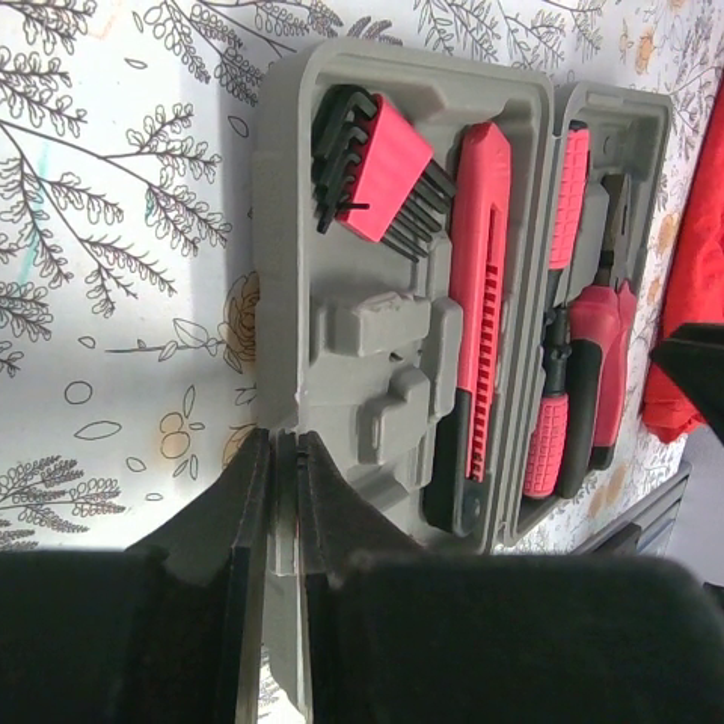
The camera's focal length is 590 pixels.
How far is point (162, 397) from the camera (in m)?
0.148
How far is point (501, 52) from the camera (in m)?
0.211
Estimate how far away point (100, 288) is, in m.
0.130
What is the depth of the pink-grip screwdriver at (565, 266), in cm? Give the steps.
Real span ≈ 16.9 cm
Edges: (540, 496), (582, 124)
Apparent span = √((582 - 540)² + (496 - 124)²) = 374 px
Depth = focal length × real span / apparent span = 590 × 16.9 / 374 = 26.7 cm
